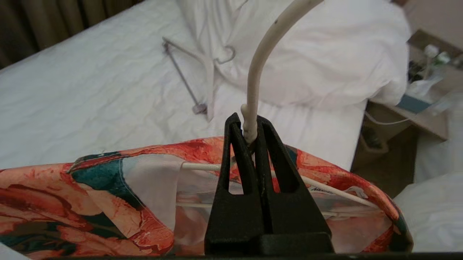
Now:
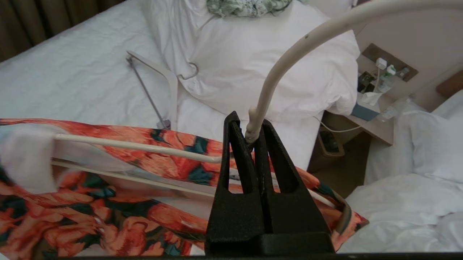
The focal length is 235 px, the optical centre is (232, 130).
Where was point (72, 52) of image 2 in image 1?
[110, 38]
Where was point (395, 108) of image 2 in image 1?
[449, 99]
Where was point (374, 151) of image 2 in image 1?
[425, 148]
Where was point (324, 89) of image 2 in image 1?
[372, 72]
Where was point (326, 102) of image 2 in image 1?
[374, 86]
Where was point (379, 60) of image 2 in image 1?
[429, 47]
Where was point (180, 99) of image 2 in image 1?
[216, 84]
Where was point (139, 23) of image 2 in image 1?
[174, 12]
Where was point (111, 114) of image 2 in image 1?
[147, 97]
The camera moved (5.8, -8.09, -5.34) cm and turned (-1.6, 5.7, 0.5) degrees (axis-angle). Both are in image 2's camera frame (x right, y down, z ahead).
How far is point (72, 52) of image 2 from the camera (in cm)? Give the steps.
In image 1: (110, 38)
Lens distortion: small
With the camera's turn undone = (110, 38) rotated by (1.6, -5.7, -0.5) degrees = (76, 26)
Disparity in y = 26 - 52 = -26 px
Pixels from centre = 26 - 130 = -104 px
Depth = (focal length * move down - pixels from centre * move ahead) / disparity = (235 * (-8.09) - (-104) * (-5.34)) / (-26) = (-1901.15 - 555.36) / (-26) = -2456.51 / (-26) = 94.5 cm
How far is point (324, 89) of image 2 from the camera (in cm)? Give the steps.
In image 1: (372, 72)
Lens distortion: small
With the camera's turn undone = (372, 72) rotated by (1.6, -5.7, -0.5) degrees = (342, 67)
Disparity in y = 67 - 89 = -22 px
Pixels from centre = 67 - 130 = -63 px
Depth = (focal length * move down - pixels from centre * move ahead) / disparity = (235 * (-8.09) - (-63) * (-5.34)) / (-22) = (-1901.15 - 336.42) / (-22) = -2237.57 / (-22) = 101.7 cm
